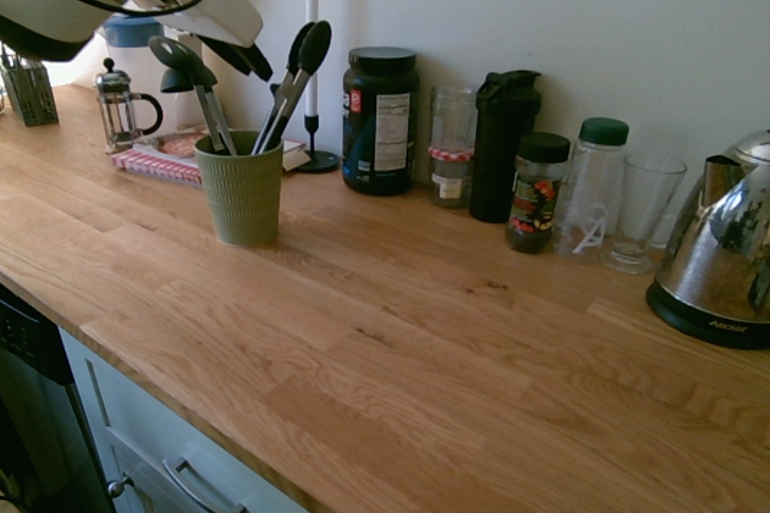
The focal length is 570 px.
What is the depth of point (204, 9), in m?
0.592
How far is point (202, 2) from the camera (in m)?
0.591
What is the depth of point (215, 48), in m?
0.738
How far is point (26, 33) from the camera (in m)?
0.510
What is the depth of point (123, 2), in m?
0.526
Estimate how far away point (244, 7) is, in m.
0.614
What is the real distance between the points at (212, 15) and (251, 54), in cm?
12.9
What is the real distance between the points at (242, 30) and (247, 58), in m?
0.099
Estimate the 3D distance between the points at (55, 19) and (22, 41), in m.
0.038
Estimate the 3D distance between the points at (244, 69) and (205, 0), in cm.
18.7
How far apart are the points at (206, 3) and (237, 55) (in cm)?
12.2
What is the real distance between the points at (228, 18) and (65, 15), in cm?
16.7
